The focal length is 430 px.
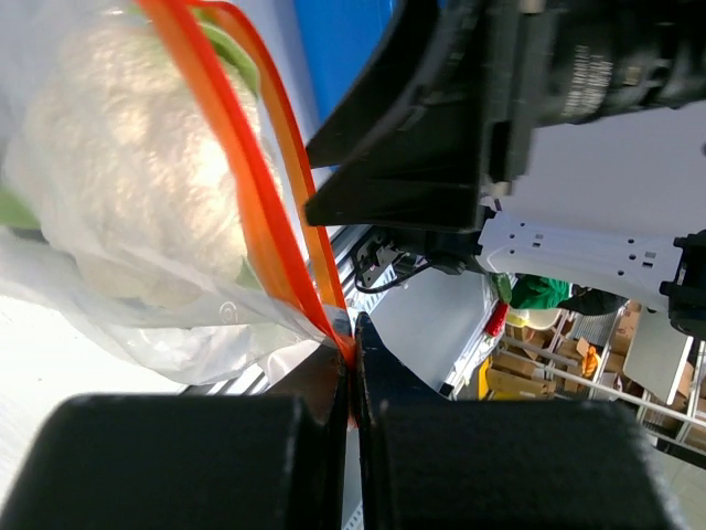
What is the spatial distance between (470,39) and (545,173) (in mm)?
709

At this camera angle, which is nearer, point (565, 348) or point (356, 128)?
point (356, 128)

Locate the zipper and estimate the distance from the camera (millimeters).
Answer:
(273,193), 99 millimeters

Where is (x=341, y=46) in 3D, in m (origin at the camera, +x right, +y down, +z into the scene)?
(-0.013, -0.191, 0.384)

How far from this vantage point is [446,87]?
0.500ft

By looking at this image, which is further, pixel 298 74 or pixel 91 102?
pixel 298 74

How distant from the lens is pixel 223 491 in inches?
1.16

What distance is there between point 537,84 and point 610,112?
50 mm

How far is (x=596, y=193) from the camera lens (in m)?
0.746

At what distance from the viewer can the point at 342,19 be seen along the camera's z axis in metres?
0.363

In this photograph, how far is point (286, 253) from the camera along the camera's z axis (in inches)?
3.97

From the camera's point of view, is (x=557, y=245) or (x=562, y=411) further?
(x=557, y=245)

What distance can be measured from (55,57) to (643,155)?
2.476 feet

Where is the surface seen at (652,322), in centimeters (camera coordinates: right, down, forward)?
(72.2, 15.0, 103.5)

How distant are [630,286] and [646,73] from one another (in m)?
0.310

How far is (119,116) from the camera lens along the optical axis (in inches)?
6.58

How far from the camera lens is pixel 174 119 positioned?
0.171 m

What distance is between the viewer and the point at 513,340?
410.2 centimetres
